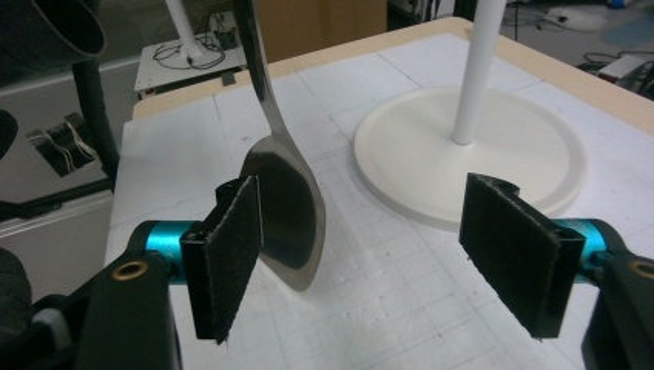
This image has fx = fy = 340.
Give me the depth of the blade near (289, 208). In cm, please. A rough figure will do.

21

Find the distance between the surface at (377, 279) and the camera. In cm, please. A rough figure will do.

24

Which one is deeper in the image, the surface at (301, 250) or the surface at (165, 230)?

surface at (301, 250)

